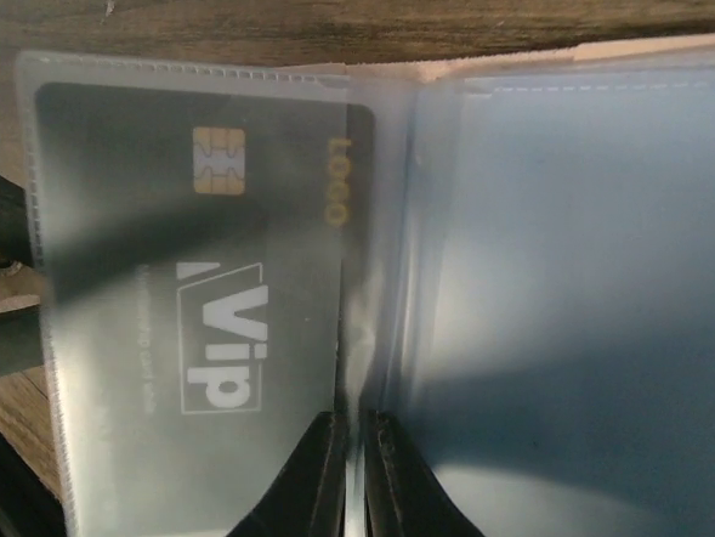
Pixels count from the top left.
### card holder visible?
Yes.

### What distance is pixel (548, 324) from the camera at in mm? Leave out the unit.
78

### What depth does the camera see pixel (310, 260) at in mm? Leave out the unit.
89

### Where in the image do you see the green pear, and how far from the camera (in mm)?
Not in this picture.

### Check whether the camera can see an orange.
No.

